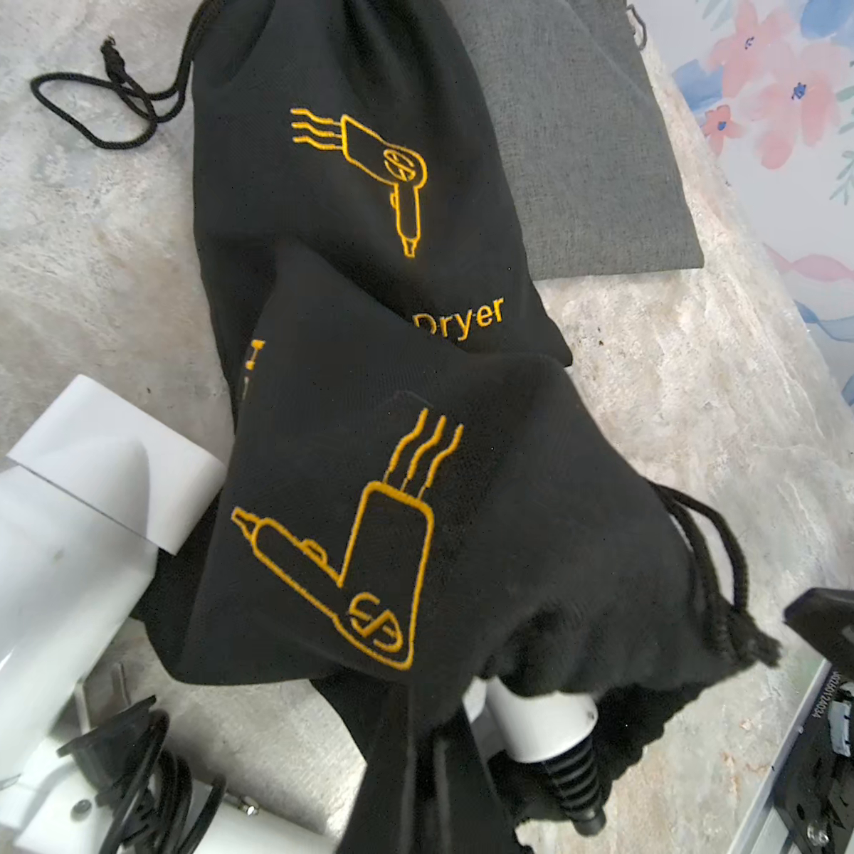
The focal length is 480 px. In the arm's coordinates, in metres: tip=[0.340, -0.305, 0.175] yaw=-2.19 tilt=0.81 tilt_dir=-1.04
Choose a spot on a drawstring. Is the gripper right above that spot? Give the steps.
Drawstring: at (137, 99)
Where the gripper would land: (298, 624)
Offset right in the picture ≈ -0.100 m
Offset up in the picture ≈ 0.253 m
Picture right, in the arm's axes = (cos(yaw), sin(yaw)) = (cos(-2.19), sin(-2.19)) = (-0.580, -0.814)
Picture up, in the arm's axes = (-sin(yaw), cos(yaw)) = (0.814, -0.580)
Move = offset right × picture right + offset up × picture up = -0.100 × (-0.580, -0.814) + 0.253 × (0.814, -0.580) = (0.264, -0.065) m
New position = tip + move = (0.340, -0.305) + (0.264, -0.065) = (0.604, -0.370) m
Distance to move = √(0.264² + (-0.065)²) = 0.272 m
Lined up (within 0.02 m)? 0.272 ≥ 0.02, so no
